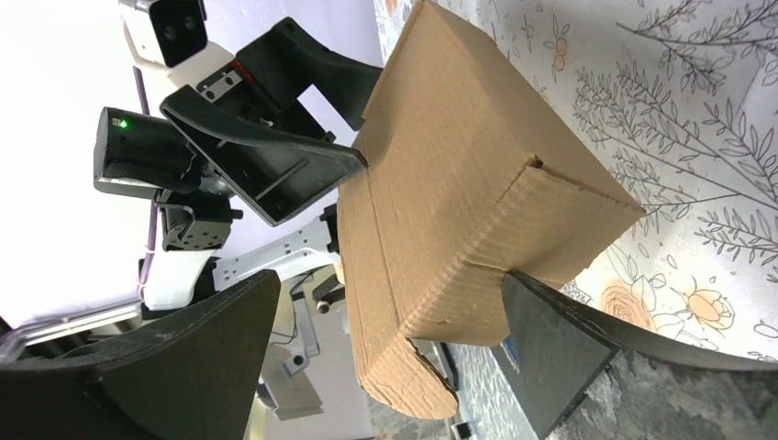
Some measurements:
Q1. Forward gap along the gripper's axis between gripper tips and the box @ (484, 196)?
A: 1.2 cm B: 2.2 cm
A1. A

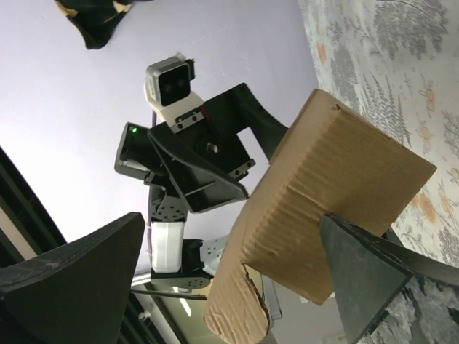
Q2. Forward gap along the gripper's axis between gripper tips and the box @ (342, 171)?
A: 2.4 cm B: 1.2 cm
A2. B

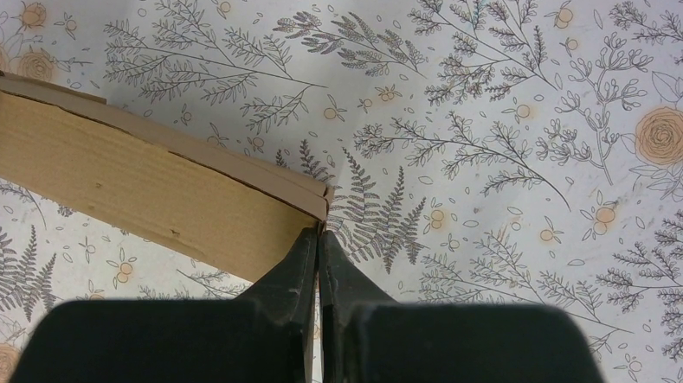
Q3. Forward gap along the gripper's axis between gripper tips and the box @ (202, 199)?
A: 1.7 cm B: 0.8 cm C: 6.7 cm D: 3.3 cm
A3. D

